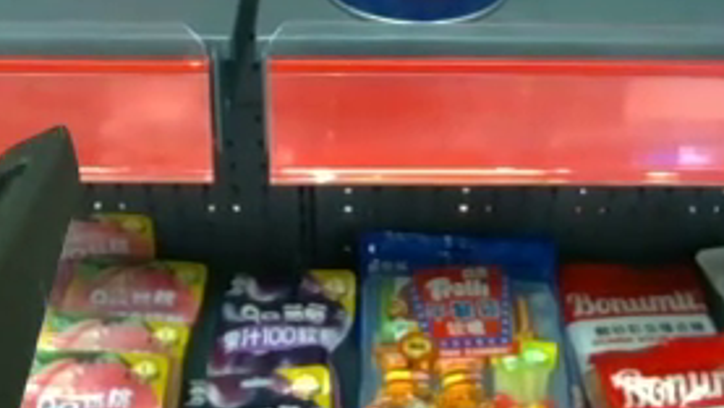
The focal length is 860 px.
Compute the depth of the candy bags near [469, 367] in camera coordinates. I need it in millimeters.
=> 628 millimeters or so.
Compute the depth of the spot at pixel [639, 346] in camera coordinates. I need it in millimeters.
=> 644 millimeters or so.
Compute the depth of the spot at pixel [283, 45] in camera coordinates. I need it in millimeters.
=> 258 millimeters or so.
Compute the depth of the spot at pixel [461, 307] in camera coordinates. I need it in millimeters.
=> 664 millimeters or so.
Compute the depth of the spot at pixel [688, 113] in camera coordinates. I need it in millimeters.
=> 261 millimeters or so.
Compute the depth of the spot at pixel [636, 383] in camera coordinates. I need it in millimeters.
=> 618 millimeters or so.
